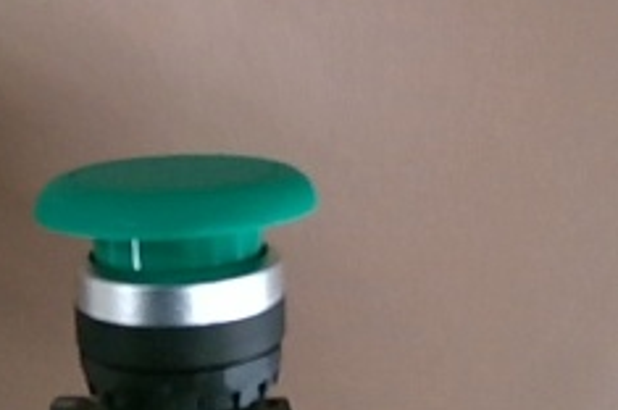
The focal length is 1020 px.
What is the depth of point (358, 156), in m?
0.352
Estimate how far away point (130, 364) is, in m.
0.137
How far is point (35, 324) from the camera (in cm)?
34.0
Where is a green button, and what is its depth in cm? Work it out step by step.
Location: (166, 219)
Edges: (38, 218), (301, 218)
Size in the image = 301 - 38 = 263 px
Actual size ≈ 3.6 cm
Depth = focal length · actual size / size in the image = 1020 · 3.6 / 263 = 14.0 cm
